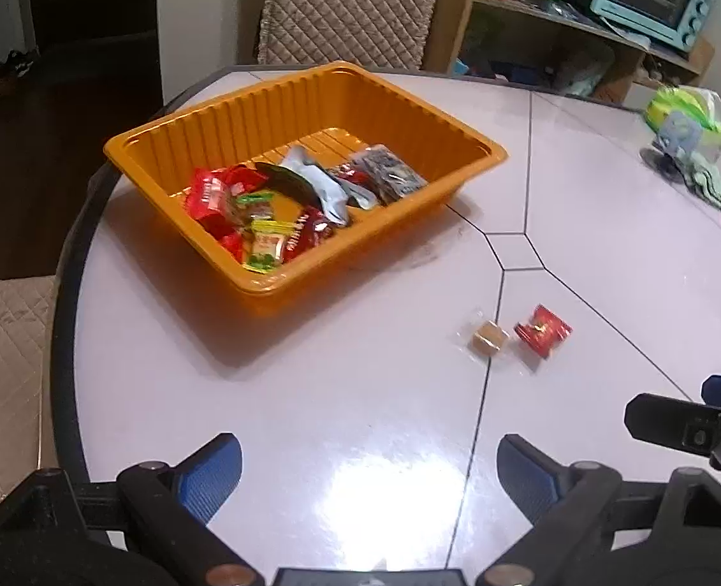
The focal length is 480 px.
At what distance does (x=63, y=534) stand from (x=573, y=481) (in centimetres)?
10.0

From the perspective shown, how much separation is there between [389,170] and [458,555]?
1.037 feet

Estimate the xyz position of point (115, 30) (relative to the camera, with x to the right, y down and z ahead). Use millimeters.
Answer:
(-1487, -1624, 2295)

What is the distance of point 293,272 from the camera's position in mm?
265

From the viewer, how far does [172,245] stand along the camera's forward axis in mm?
359

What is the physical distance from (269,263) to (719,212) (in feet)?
2.191

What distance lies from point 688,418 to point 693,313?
0.345m

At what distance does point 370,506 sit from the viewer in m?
0.253

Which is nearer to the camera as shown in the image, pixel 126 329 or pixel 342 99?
pixel 126 329

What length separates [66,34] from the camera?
223.6 centimetres

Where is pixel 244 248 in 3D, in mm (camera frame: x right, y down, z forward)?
(-89, -35, 358)

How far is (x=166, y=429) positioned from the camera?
263 mm

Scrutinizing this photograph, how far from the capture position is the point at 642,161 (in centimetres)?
61.1

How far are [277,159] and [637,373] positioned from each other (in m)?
0.381

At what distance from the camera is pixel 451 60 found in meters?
1.063

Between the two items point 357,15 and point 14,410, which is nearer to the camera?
point 14,410

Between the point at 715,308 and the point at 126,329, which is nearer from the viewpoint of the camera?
the point at 126,329

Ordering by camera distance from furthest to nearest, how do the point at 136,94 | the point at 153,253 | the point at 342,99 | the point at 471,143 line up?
the point at 136,94, the point at 342,99, the point at 471,143, the point at 153,253

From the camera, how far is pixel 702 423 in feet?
0.453

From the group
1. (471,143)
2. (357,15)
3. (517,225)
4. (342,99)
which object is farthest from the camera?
(357,15)

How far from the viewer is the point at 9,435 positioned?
0.522 metres

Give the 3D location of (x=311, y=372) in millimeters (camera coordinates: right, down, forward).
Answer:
(-32, 51, 305)

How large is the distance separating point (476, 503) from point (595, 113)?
692 millimetres
